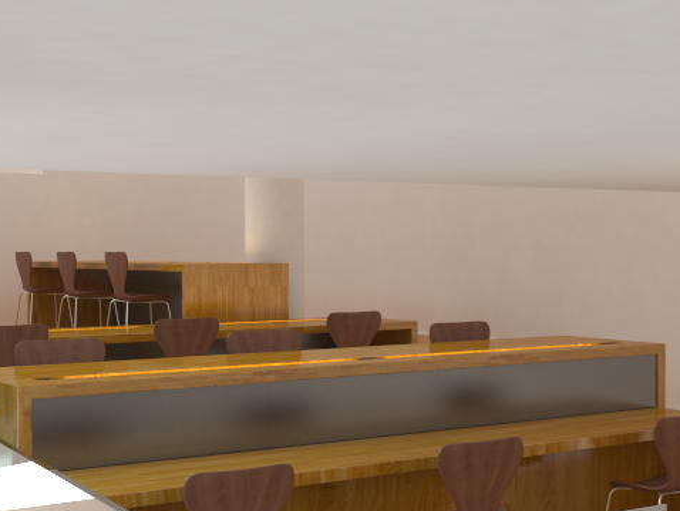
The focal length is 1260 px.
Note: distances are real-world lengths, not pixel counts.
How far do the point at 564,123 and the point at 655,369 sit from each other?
4.73 m

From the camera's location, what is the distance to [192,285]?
8280mm

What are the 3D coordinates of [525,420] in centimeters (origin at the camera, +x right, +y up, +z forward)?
(84, -75, 568)

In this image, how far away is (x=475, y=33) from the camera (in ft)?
3.11

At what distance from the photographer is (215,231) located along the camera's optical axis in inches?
488

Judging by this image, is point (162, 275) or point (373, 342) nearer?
point (373, 342)

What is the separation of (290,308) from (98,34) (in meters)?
8.19

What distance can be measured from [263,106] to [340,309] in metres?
10.1

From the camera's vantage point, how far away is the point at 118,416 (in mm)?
4680

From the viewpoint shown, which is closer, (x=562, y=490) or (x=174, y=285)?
(x=562, y=490)

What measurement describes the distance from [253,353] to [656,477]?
1.88 meters

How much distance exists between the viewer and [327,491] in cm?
508

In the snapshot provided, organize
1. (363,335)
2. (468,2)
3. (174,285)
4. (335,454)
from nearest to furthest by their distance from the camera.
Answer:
(468,2) < (335,454) < (363,335) < (174,285)

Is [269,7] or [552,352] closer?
[269,7]

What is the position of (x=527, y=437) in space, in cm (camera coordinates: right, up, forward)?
(78, -76, 518)

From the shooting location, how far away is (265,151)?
2.11 m

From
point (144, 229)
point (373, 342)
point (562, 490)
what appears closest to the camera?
point (562, 490)

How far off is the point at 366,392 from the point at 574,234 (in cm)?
393

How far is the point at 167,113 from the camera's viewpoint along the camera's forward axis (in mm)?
1521

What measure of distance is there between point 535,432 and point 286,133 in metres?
3.79

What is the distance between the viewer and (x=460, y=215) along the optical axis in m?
9.93

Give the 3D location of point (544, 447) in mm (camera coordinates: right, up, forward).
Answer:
(824, -776, 5038)

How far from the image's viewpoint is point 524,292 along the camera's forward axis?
9.26m
